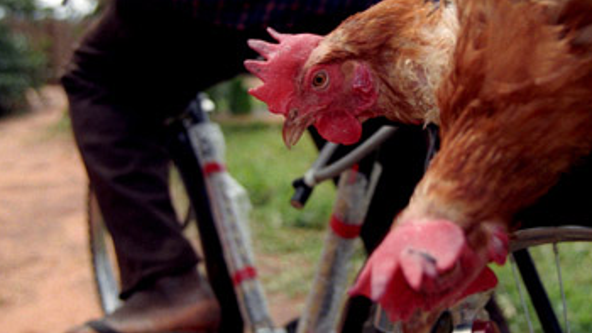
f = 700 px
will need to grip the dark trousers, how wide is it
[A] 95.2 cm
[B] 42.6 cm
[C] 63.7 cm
[B] 42.6 cm
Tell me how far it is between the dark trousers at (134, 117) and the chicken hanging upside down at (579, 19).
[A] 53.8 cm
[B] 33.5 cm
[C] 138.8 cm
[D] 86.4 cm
[D] 86.4 cm
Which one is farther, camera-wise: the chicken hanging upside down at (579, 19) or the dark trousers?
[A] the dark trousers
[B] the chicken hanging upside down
[A] the dark trousers
